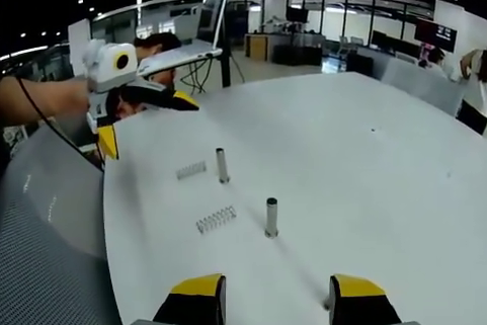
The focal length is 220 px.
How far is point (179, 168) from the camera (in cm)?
35.6
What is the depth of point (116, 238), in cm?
23.8
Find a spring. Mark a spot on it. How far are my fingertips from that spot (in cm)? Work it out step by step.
Where the fingertips would meet: pixel (276, 282), depth ≈ 12.5 cm
Spring: pixel (226, 214), depth ≈ 28.0 cm
Ahead = object depth − fingertip depth = 28.0 − 12.5 = 15.5 cm
Right of the fingertips ≈ -6.3 cm
Down from the fingertips ≈ -2.3 cm
Total distance = √(ahead² + right² + down²) = √(15.5² + (-6.3)² + (-2.3)²) = 16.9 cm
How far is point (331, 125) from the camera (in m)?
0.49
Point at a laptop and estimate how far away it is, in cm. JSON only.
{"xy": [201, 49], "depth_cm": 55.4}
